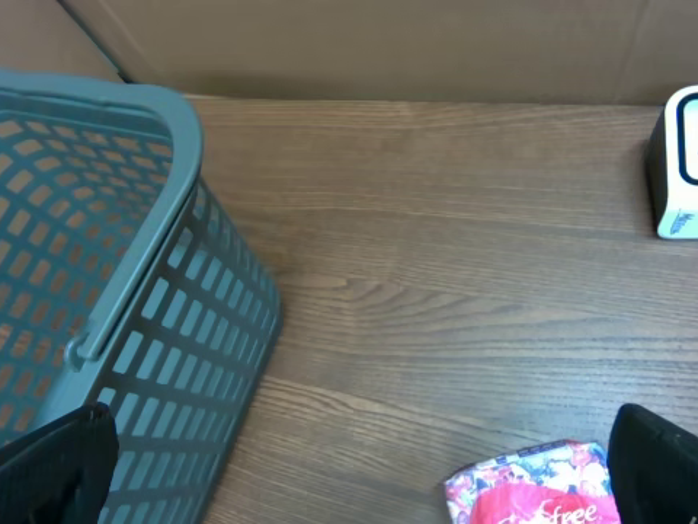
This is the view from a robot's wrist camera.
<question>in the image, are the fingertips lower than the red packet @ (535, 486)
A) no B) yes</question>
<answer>A) no</answer>
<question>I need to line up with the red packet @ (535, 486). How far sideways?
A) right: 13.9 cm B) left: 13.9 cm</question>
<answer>A) right: 13.9 cm</answer>
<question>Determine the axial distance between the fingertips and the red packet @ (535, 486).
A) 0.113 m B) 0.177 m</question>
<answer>B) 0.177 m</answer>
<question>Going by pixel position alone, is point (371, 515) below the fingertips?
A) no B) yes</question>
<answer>B) yes</answer>
